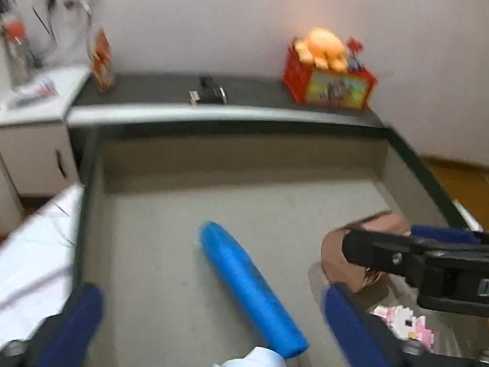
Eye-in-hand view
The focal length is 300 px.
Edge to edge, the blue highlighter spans 0.020 m.
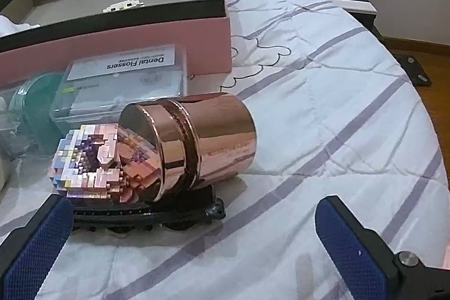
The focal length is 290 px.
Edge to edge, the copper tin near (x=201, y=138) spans 0.040 m.
